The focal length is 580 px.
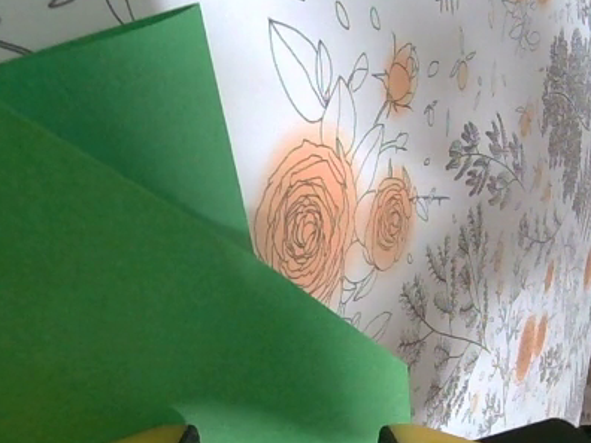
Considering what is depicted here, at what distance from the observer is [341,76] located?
13.2cm

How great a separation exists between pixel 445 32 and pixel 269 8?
0.292ft

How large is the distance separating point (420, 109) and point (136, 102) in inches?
4.14

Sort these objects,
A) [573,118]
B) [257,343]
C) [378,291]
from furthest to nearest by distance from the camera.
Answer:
[573,118]
[378,291]
[257,343]

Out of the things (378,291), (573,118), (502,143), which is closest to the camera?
(378,291)

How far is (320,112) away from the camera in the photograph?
126 millimetres

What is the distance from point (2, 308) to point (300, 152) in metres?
0.068

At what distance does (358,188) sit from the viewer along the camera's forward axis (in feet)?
0.478

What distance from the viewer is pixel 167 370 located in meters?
0.086

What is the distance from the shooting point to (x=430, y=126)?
178 millimetres

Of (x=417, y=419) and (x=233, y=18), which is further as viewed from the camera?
(x=417, y=419)

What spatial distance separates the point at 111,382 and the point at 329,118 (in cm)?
7.5

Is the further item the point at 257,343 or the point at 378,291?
the point at 378,291

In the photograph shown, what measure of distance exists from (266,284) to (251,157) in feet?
0.086

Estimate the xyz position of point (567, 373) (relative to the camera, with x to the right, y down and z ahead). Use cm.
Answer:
(23.5, 13.2, 50.2)

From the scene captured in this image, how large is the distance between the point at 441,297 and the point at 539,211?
0.144 m

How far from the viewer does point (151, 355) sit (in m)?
0.084

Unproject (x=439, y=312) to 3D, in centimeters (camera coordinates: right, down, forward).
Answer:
(5.1, 3.2, 20.7)

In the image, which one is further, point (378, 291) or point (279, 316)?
point (378, 291)

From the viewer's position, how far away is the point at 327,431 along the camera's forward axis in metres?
0.115

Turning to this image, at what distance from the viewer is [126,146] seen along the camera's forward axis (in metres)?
0.084

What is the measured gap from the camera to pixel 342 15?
0.129 metres

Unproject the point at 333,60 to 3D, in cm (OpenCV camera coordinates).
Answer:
(0.8, -3.5, 12.8)
